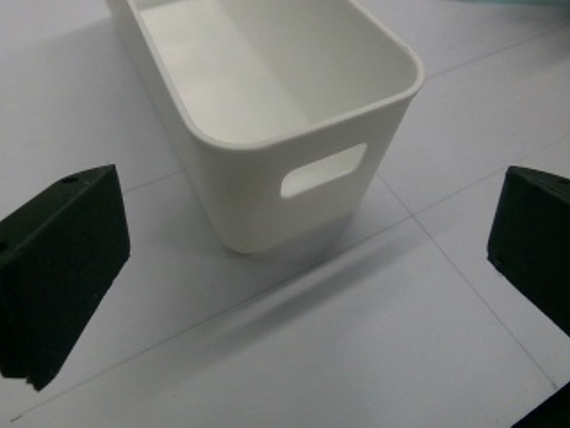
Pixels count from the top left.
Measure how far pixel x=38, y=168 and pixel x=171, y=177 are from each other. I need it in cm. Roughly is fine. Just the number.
8

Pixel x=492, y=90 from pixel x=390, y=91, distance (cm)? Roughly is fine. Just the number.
17

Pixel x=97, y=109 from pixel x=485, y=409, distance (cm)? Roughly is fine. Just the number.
29

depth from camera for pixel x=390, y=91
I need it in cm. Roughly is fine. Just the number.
17

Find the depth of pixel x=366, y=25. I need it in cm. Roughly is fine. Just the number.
17

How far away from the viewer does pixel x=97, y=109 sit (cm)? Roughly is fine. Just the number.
27

